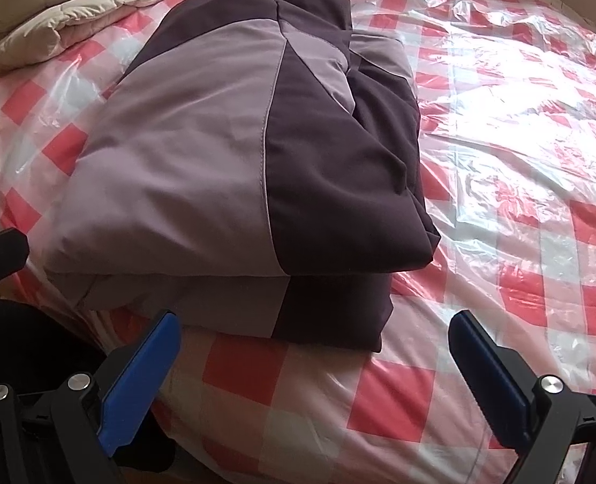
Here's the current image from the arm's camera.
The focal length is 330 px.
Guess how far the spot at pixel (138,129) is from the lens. 18.5 cm
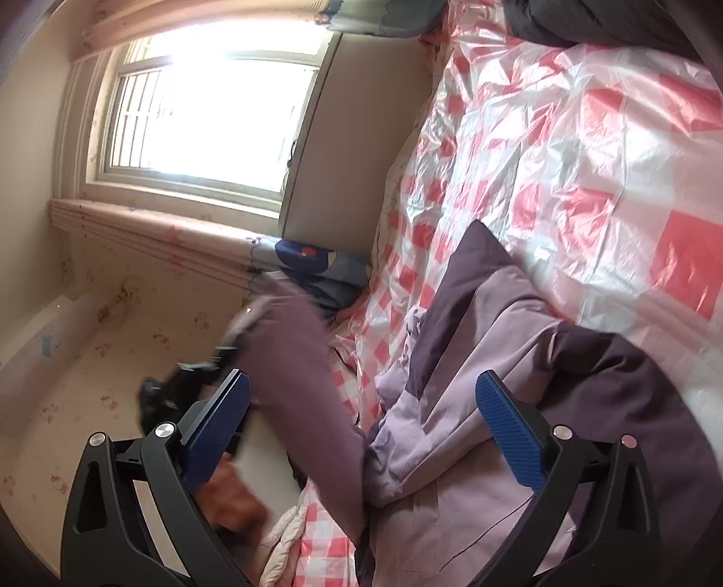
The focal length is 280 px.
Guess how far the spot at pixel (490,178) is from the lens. 36.4 cm
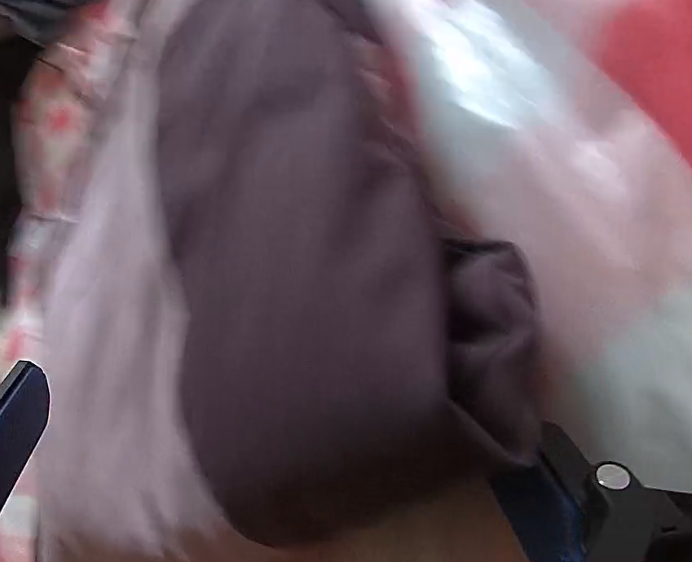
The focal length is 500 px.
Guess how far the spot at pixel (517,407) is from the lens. 8.9 cm
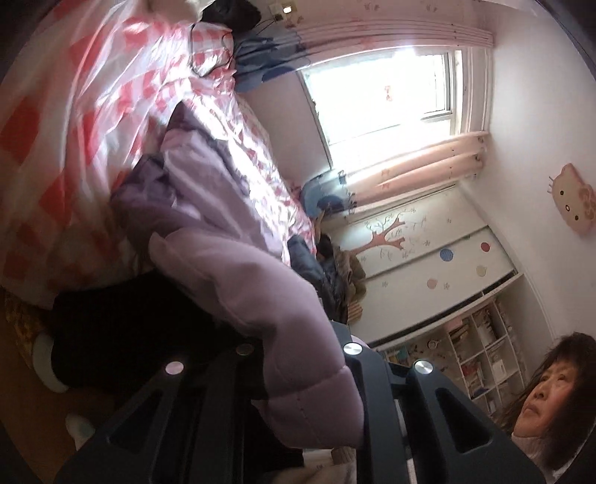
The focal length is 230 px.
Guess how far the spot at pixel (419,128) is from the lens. 159.8 cm
